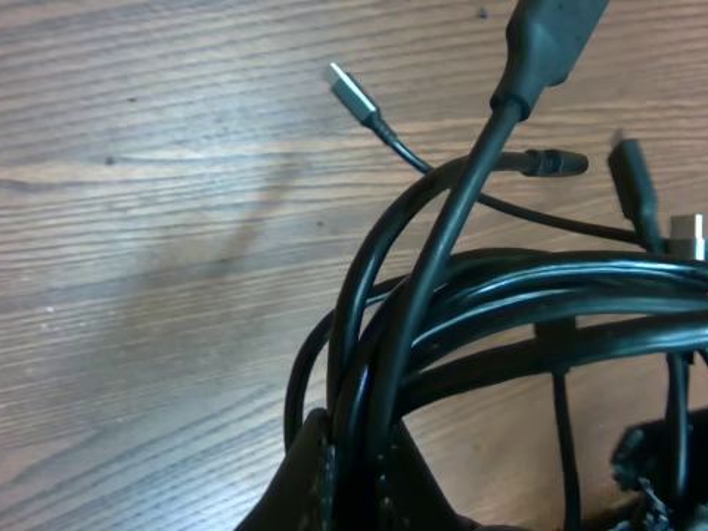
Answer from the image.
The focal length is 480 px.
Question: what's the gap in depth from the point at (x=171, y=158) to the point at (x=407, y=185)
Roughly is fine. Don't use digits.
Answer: Five centimetres

